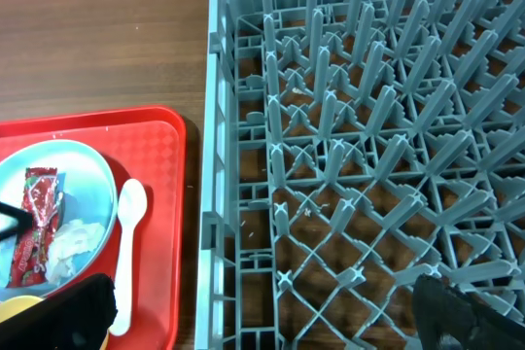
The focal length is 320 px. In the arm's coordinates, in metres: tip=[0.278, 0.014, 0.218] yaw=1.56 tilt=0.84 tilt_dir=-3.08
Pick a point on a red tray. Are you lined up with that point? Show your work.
Red tray: at (136, 135)
Going straight down, the gripper lands at: (280, 304)
Offset right in the image ~ -0.178 m
Offset up in the image ~ 0.196 m
Image right, in the arm's axes = (cos(yaw), sin(yaw)) = (cos(1.56), sin(1.56)) = (0.011, 1.000)
Image up, in the arm's axes = (-sin(yaw), cos(yaw)) = (-1.000, 0.011)
Move = offset right * image right + offset up * image up = -0.178 * (0.011, 1.000) + 0.196 * (-1.000, 0.011) = (-0.198, -0.176) m
New position = tip + move = (0.278, 0.014) + (-0.198, -0.176) = (0.080, -0.162) m
Distance to move = sqrt((-0.198)**2 + (-0.176)**2) = 0.265 m
Lined up (within 0.02 m)? 0.265 >= 0.02, so no
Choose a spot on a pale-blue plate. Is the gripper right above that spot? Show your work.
Pale-blue plate: at (87, 185)
Going straight down, the gripper lands at: (280, 304)
Offset right in the image ~ -0.228 m
Offset up in the image ~ 0.130 m
Image right, in the arm's axes = (cos(yaw), sin(yaw)) = (cos(1.56), sin(1.56)) = (0.011, 1.000)
Image up, in the arm's axes = (-sin(yaw), cos(yaw)) = (-1.000, 0.011)
Move = offset right * image right + offset up * image up = -0.228 * (0.011, 1.000) + 0.130 * (-1.000, 0.011) = (-0.133, -0.227) m
New position = tip + move = (0.278, 0.014) + (-0.133, -0.227) = (0.145, -0.213) m
Distance to move = sqrt((-0.133)**2 + (-0.227)**2) = 0.263 m
Lined up (within 0.02 m)? 0.263 >= 0.02, so no
